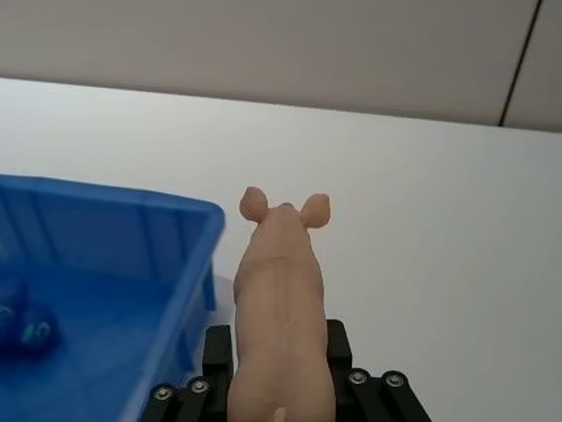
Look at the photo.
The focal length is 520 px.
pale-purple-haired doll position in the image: pale-purple-haired doll not found
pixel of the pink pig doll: (279, 287)
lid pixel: not in view
